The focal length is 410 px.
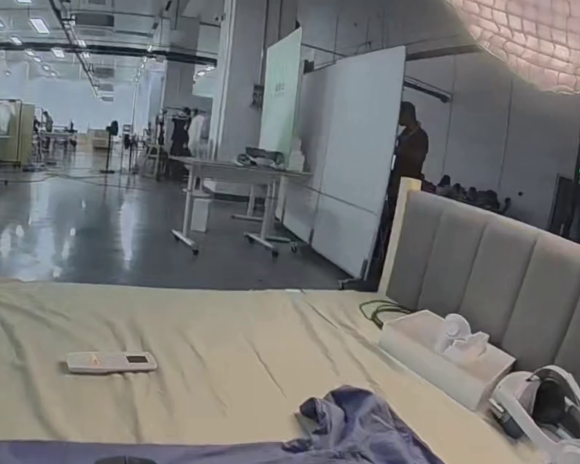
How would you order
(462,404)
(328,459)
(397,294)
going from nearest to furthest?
1. (328,459)
2. (462,404)
3. (397,294)

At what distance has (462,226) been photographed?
111.7 centimetres

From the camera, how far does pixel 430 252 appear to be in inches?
47.97

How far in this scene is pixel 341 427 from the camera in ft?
1.93

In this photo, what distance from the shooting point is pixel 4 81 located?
555.2 cm

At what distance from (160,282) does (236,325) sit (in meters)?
1.69

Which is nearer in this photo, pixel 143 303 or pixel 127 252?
pixel 143 303

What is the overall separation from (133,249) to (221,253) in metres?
0.73

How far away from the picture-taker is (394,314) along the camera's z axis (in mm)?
1226

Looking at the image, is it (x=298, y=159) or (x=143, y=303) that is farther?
(x=298, y=159)

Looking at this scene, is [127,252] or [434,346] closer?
[434,346]

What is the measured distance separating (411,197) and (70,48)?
22.079ft

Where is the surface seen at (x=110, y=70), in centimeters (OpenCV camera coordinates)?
(-284.3, -285.3, 630.1)

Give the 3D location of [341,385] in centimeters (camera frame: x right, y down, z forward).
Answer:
(10.9, 28.3, 76.1)

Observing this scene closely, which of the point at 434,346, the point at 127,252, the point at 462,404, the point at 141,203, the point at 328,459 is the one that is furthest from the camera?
the point at 141,203

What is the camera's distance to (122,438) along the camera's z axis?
0.47 metres

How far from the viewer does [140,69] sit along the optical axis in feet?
21.42

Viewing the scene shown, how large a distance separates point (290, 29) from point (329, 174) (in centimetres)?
348.6

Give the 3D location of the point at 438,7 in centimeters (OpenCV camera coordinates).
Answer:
(303.0, -406.4, 695.4)

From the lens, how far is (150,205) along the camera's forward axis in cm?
485.9

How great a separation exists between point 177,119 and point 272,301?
6.14m

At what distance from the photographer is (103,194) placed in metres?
5.01

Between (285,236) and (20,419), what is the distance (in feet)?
13.06
